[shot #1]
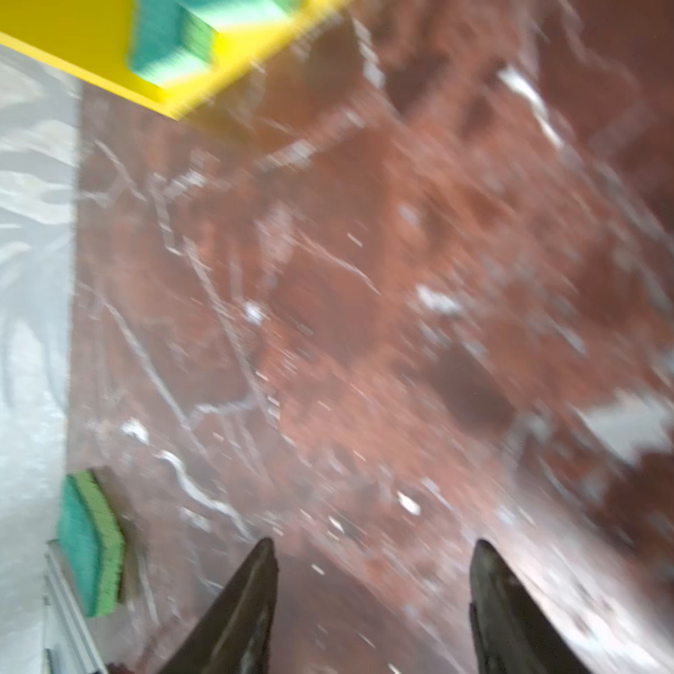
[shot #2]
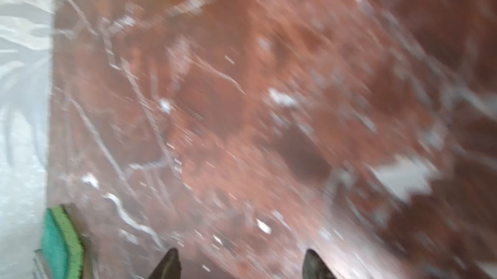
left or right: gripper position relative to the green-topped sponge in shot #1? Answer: right
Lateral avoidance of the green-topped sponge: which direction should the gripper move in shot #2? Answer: right
